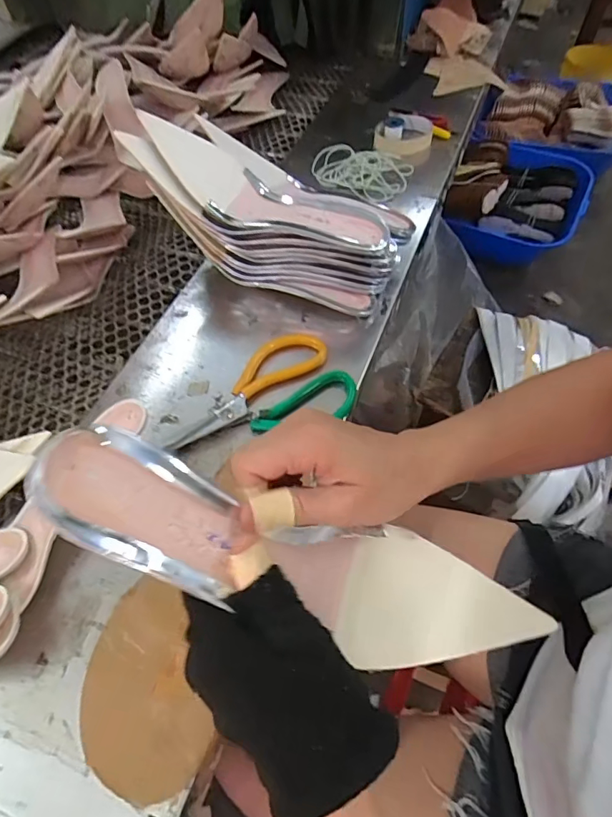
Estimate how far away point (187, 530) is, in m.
0.217
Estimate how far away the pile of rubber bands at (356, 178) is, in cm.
65.4
